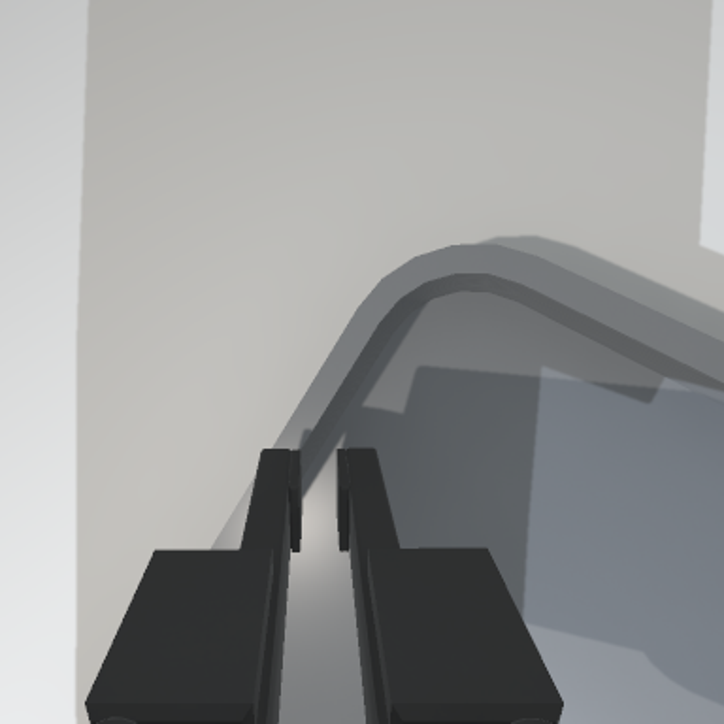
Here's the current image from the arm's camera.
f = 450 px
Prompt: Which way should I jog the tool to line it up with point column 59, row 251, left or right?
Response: To bring the tool in line with point column 59, row 251, nudge it left.

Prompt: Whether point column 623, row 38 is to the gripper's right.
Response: yes

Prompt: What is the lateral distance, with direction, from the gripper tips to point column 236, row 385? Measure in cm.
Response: The off-center distance of point column 236, row 385 from the gripper centerline is 2.5 cm to the left.

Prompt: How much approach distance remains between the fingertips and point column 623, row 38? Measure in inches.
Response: Depth-wise, along the approach, point column 623, row 38 lies in front of the fingers by 1.7 in.

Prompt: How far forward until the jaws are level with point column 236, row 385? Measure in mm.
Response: Measured along the approach axis, the fingertips are short of point column 236, row 385 by 42 mm.

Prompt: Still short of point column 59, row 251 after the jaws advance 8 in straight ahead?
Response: no

